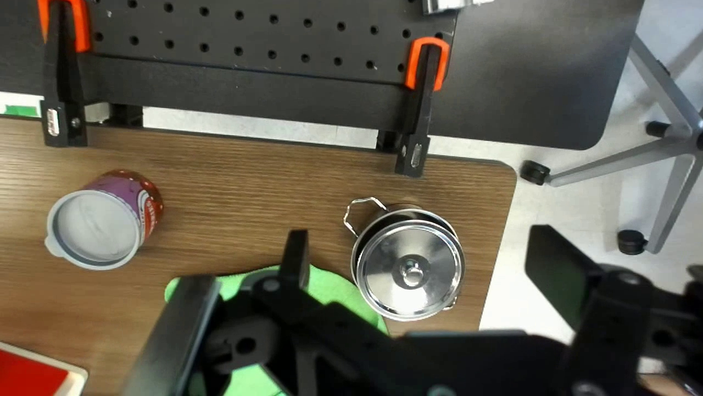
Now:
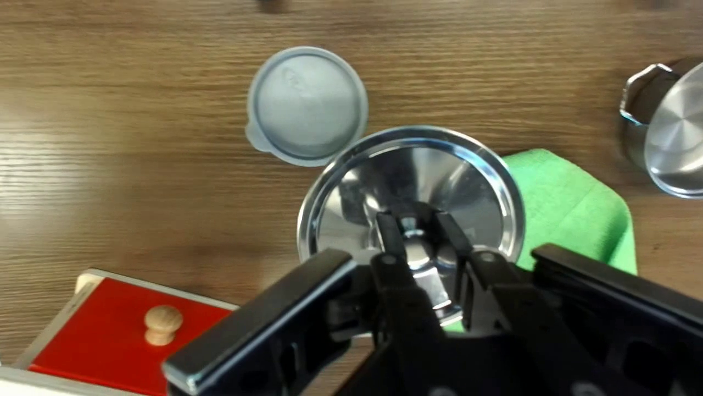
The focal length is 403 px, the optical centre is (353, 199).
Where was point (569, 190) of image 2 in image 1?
[332, 293]
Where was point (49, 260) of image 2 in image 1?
out of view
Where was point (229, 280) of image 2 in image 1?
[56, 340]
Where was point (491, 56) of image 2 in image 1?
[269, 192]
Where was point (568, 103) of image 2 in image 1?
[330, 229]
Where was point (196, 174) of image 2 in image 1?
[31, 255]
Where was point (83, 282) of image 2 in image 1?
out of view
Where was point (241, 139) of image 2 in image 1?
hidden
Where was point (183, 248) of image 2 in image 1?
[17, 312]
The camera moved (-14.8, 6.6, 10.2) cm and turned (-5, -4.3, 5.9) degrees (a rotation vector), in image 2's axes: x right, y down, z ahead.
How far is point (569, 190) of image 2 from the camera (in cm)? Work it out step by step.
In image 1: (332, 293)
Lens distortion: small
With the camera's turn undone = (332, 293) rotated by (5, 4.3, -5.9) degrees = (370, 257)
Shift in x = 370 − 569 = -199 px
Pixels from centre = 370 − 353 = 17 px
Depth = (focal length × move right − pixels from centre × move ahead) / shift = (403 × (-14.8) − 17 × 10.2) / (-199) = (-5964.4 − 173.4) / (-199) = -6137.8 / (-199) = 30.8 cm
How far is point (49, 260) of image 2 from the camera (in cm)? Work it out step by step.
In image 1: out of view, so can't triangulate
Depth by eye ≈ 31.7 cm
